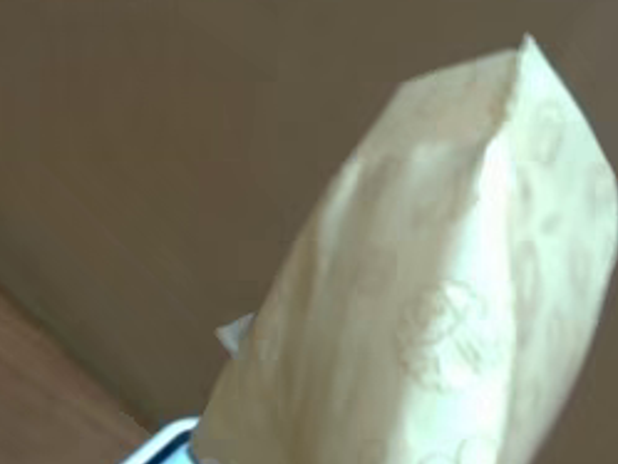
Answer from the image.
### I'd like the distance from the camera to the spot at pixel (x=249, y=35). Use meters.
0.392 meters.

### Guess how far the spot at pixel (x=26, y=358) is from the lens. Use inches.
20.4 inches.

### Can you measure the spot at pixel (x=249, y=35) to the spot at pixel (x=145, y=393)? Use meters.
0.250 meters.

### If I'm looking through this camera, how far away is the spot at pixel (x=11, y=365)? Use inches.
20.1 inches.

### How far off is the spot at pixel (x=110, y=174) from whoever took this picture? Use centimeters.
47.7 centimeters.

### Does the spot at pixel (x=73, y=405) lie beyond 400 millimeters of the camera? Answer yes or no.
Yes.

